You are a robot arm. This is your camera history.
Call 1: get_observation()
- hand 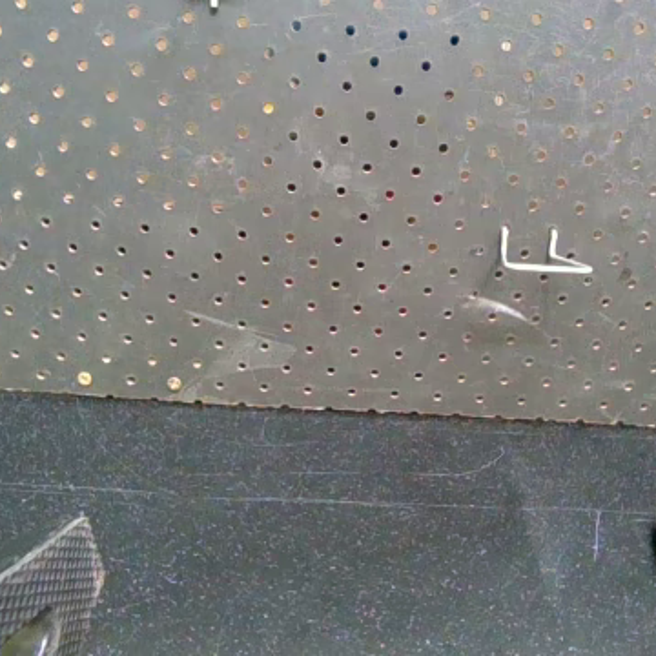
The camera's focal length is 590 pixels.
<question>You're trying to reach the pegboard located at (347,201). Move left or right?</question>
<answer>Left</answer>
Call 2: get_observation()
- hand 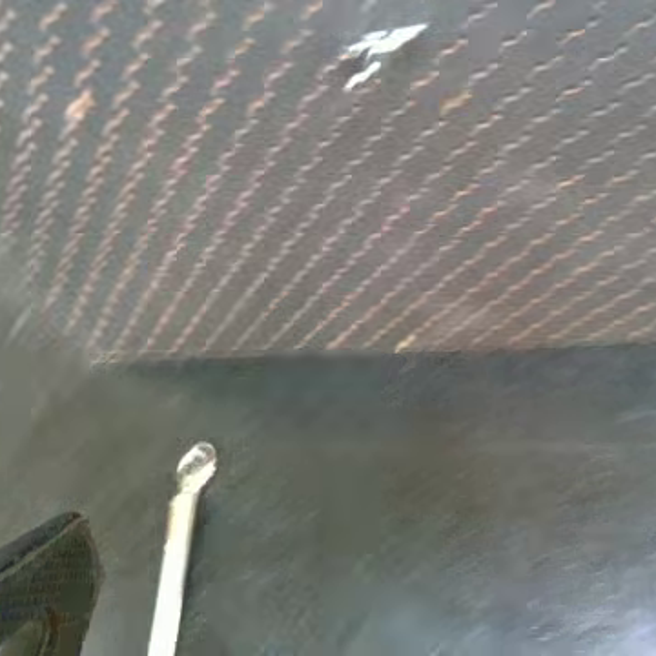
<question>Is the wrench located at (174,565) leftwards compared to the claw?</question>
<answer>Yes</answer>
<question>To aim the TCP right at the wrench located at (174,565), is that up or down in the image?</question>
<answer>Down</answer>
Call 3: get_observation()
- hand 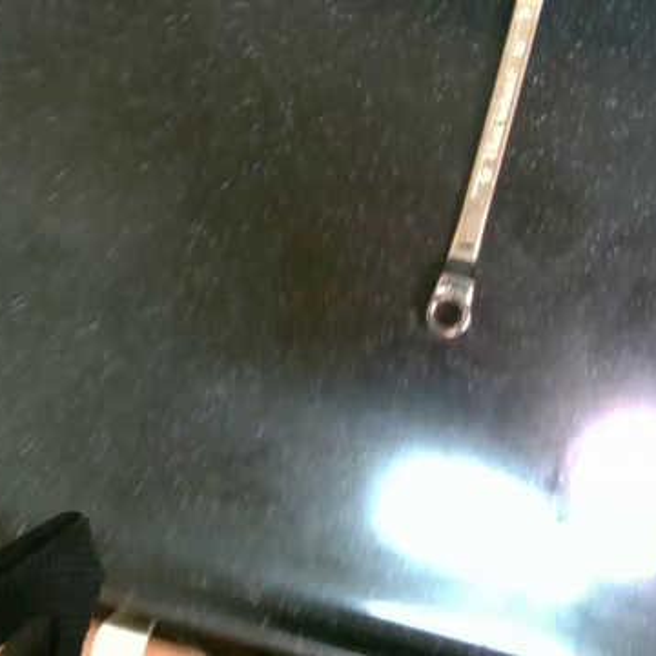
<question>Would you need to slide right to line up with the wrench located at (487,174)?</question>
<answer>Yes</answer>
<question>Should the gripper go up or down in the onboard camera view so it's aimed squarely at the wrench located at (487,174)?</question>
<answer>Up</answer>
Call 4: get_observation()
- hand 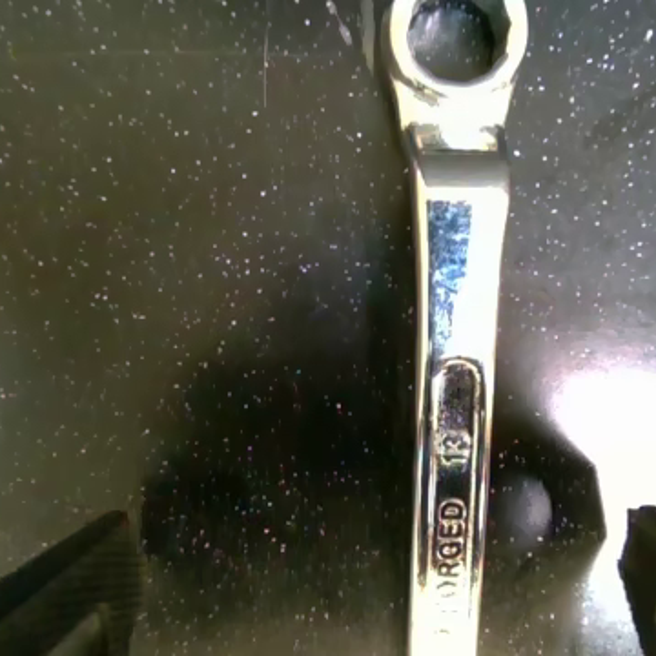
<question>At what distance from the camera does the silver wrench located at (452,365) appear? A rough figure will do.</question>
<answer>4 inches</answer>
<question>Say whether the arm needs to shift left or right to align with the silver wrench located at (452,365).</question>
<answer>Right</answer>
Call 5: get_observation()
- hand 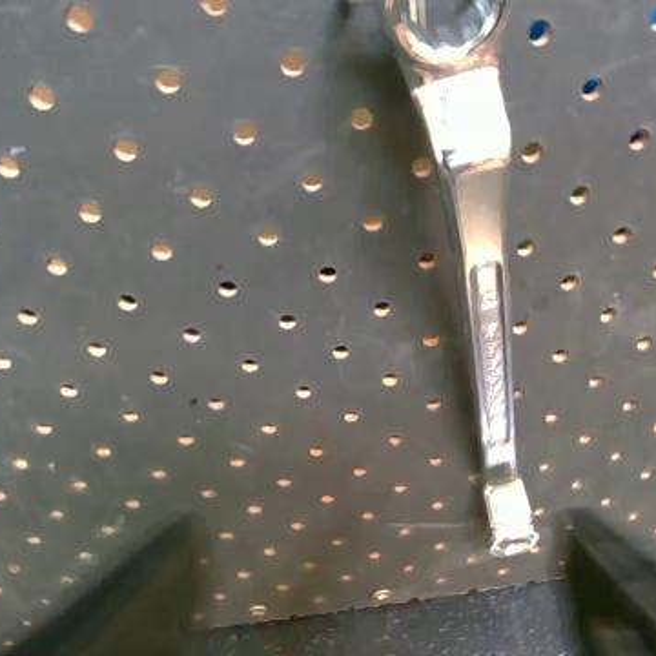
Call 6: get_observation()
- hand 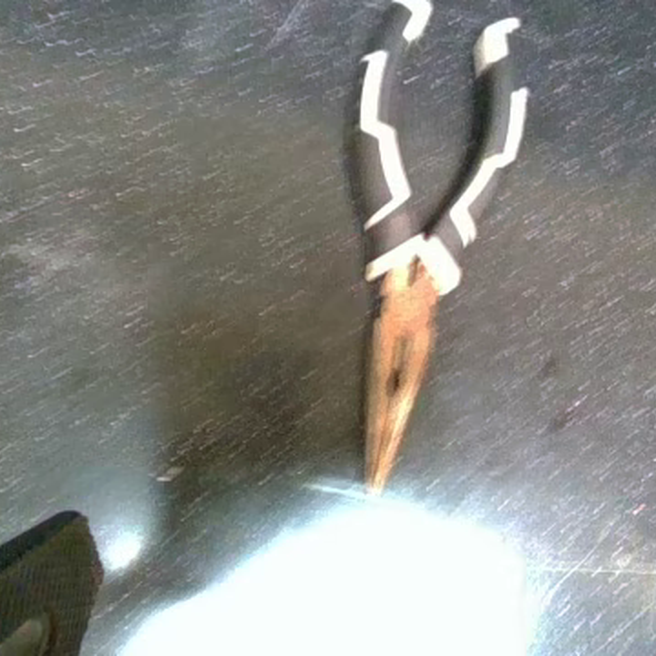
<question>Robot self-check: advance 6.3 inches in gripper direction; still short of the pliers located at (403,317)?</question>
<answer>No</answer>
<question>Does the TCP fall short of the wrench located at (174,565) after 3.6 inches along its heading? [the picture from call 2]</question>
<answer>Yes</answer>
